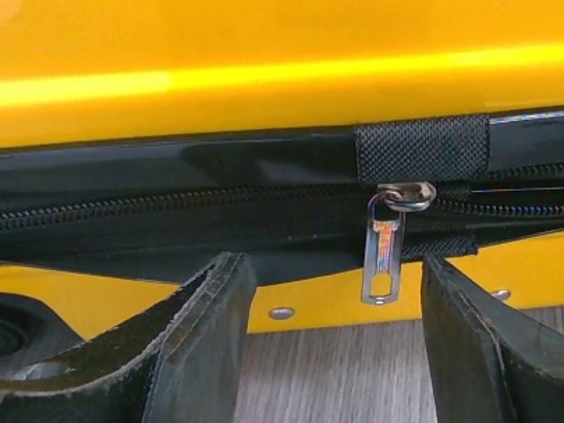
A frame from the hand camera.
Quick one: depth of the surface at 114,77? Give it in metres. 0.114 metres.
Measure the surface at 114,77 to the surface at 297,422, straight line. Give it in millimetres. 164 millimetres.
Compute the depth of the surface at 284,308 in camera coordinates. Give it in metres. 0.208 metres.
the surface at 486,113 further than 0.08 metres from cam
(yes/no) Yes.
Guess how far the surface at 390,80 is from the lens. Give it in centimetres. 11.1 centimetres.
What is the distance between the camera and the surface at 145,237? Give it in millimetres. 149 millimetres.
